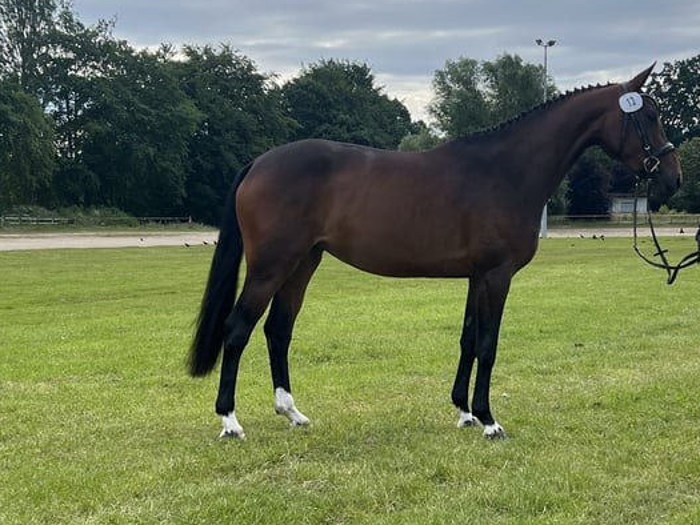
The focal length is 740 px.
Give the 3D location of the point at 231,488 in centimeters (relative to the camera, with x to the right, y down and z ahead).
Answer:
(-73, 141, 463)

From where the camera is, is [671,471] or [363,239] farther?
[363,239]

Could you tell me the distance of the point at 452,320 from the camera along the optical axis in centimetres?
1175

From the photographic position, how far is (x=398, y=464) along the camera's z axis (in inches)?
199

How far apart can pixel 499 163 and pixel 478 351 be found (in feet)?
5.20

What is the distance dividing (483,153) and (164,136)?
6049 cm

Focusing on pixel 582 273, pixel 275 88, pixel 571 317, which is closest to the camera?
pixel 571 317

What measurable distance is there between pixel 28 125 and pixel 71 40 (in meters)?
11.7

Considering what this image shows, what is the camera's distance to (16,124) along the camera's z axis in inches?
2064

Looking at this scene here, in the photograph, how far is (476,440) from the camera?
5.63 m

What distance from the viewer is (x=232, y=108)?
7070cm

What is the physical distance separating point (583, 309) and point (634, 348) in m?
3.49

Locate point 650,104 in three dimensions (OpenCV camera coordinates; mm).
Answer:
(2500, -1319, 6077)

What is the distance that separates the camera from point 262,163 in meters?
6.27

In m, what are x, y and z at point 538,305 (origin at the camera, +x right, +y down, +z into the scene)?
(3.44, 0.79, 13.35)

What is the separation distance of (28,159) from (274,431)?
5379 cm

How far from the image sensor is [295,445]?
5.56 meters

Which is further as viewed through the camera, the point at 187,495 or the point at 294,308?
the point at 294,308

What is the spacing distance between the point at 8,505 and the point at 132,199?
62929 millimetres

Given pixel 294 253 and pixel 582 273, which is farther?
pixel 582 273

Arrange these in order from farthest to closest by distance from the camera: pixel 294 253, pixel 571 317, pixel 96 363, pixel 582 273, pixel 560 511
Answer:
pixel 582 273 > pixel 571 317 > pixel 96 363 > pixel 294 253 > pixel 560 511

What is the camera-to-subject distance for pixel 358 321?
1175cm

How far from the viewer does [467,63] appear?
210 feet
